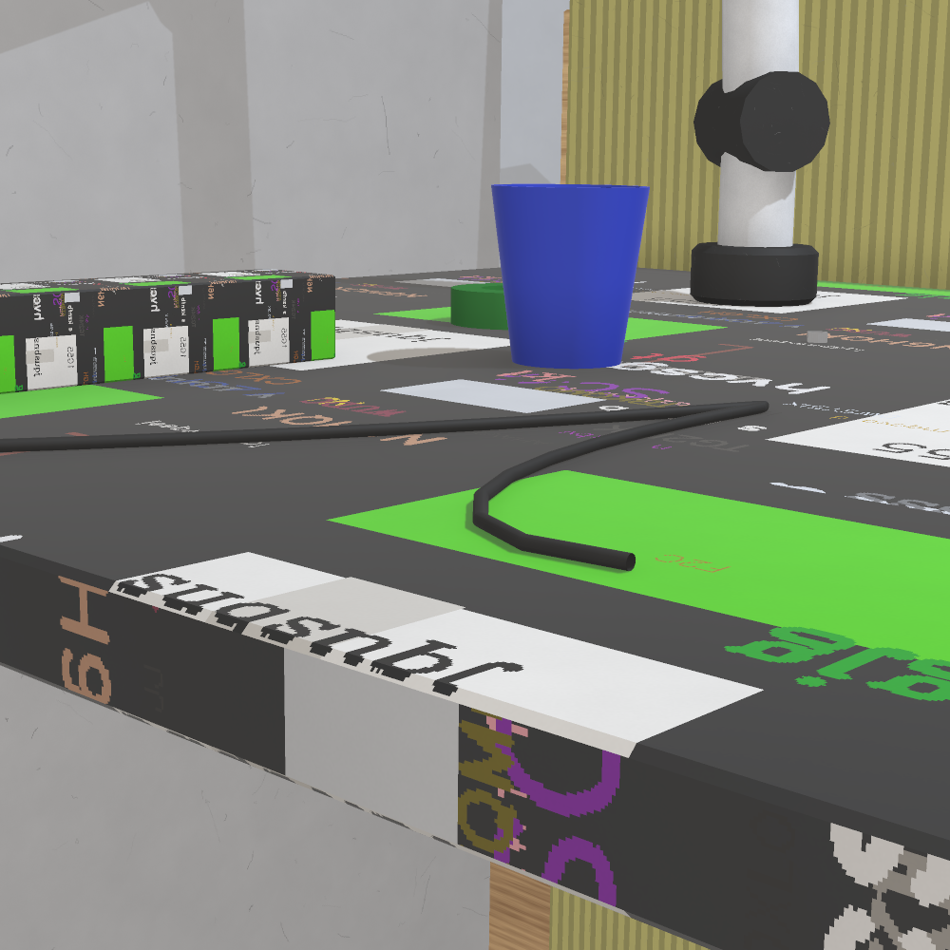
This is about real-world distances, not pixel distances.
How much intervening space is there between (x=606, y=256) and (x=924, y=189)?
529mm

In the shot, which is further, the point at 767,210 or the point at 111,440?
the point at 767,210

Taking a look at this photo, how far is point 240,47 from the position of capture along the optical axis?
1194 millimetres

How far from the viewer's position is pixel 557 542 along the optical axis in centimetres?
37.9

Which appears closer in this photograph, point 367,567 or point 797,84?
point 367,567

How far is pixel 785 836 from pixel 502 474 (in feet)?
0.729

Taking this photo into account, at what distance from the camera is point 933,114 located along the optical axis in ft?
3.716

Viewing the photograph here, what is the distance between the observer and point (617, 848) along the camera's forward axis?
0.266 metres

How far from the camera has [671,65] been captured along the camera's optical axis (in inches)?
50.14

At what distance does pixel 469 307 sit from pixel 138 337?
0.245 metres

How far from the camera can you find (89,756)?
118.4 cm

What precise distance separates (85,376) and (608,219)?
22.3 cm

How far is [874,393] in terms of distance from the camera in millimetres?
644

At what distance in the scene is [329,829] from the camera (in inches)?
54.14

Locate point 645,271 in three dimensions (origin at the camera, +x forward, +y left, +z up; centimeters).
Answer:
(127.6, -13.2, 15.8)

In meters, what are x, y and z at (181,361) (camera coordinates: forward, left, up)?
(0.672, 0.119, 0.046)

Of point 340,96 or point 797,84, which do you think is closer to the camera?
point 797,84
